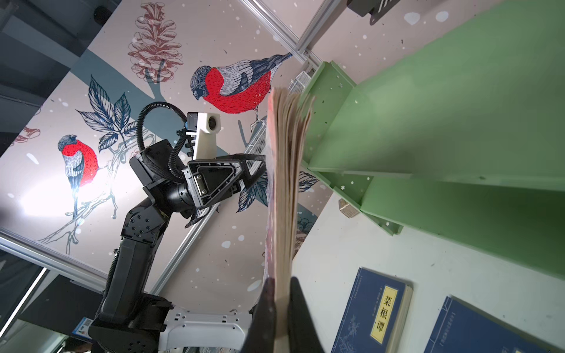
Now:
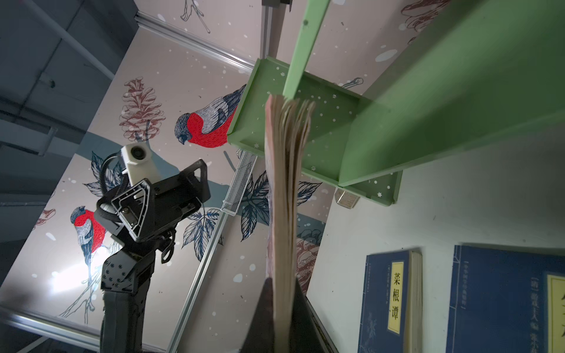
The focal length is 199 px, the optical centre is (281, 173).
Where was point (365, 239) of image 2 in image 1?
[359, 251]
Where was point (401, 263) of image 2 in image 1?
[395, 290]
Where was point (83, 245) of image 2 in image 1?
[70, 177]
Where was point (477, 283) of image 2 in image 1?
[458, 333]
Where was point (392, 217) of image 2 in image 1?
[392, 246]
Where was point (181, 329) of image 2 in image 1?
[166, 277]
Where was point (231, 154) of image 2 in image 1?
[245, 125]
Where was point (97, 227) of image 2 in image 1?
[88, 162]
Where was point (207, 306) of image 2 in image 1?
[193, 262]
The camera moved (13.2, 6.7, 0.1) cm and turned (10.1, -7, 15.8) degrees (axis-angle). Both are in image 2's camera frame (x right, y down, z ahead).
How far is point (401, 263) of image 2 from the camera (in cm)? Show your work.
In image 1: (395, 290)
Lens distortion: small, but non-square pixels can throw off triangulation
Depth by eye ~ 31.5 cm
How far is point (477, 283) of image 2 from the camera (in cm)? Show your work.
In image 1: (458, 333)
Lens distortion: small, but non-square pixels can throw off triangulation
Depth by eye ~ 21.6 cm
